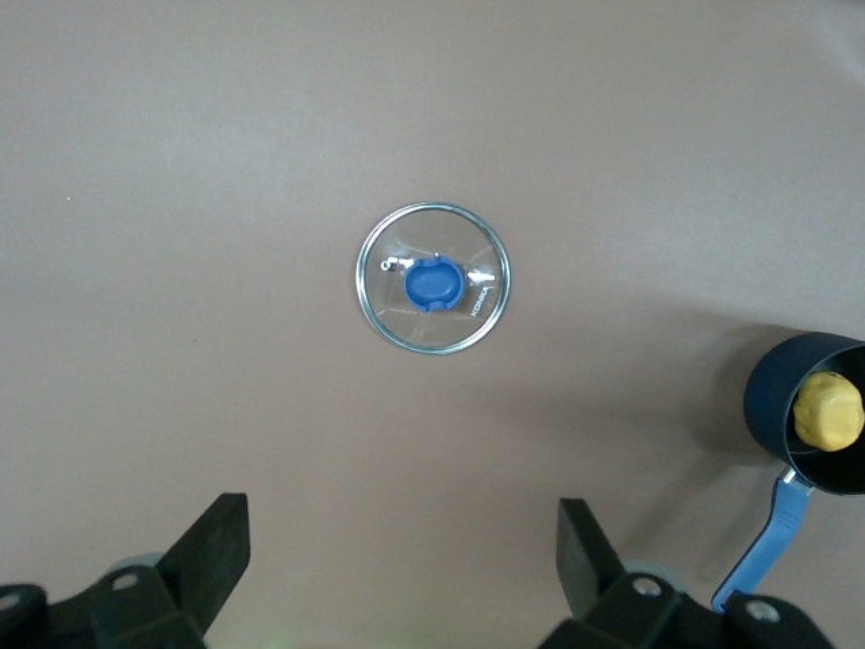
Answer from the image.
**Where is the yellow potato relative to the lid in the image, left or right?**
right

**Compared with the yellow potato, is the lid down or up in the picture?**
up

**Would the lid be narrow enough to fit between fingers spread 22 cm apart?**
yes

